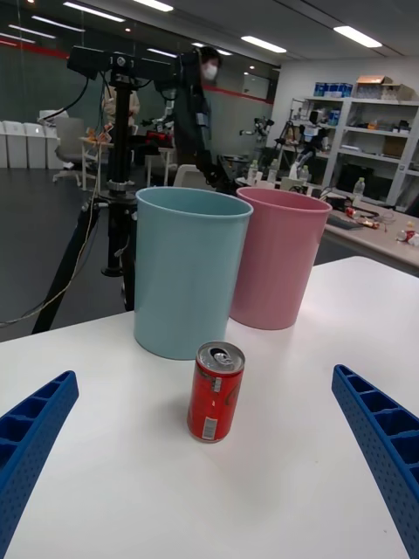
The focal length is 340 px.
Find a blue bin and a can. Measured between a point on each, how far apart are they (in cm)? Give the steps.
Blue bin: at (187, 272), depth ≈ 44.2 cm
Can: at (216, 392), depth ≈ 34.9 cm
Gap in the image plane ≈ 13.0 cm
Depth gap = 44.2 - 34.9 = 9.3 cm
Total distance = √(gap in the image plane² + depth gap²) = √(13.0² + 9.3²) = 16.0 cm
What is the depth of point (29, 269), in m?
2.58
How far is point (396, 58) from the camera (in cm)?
622.0
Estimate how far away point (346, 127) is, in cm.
685.1
